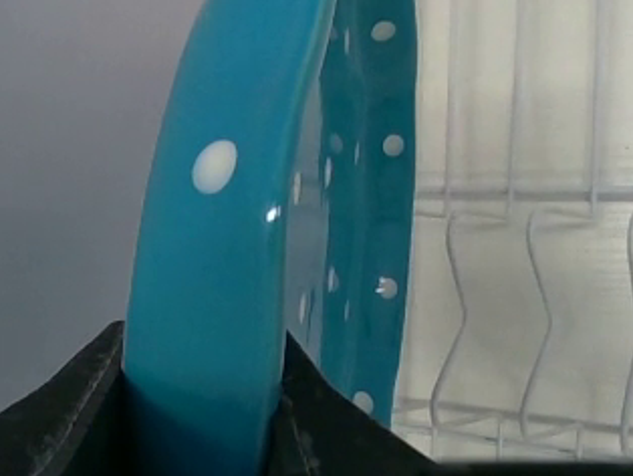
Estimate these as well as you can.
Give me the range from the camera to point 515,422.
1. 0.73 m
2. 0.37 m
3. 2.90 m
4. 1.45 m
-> 2
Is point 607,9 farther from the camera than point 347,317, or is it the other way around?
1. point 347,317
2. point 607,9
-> 2
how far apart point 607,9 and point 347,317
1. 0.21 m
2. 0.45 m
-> 1
